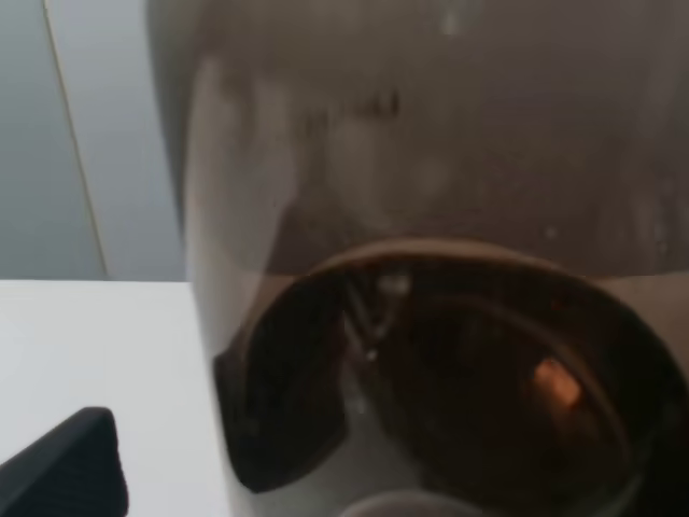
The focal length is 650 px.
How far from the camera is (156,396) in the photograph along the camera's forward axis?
0.293m

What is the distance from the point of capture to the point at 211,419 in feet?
0.927

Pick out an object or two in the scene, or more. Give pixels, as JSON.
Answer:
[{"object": "bottle", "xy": [432, 217]}]

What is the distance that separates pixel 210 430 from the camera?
0.911 feet

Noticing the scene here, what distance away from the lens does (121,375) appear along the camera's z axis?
1.002ft
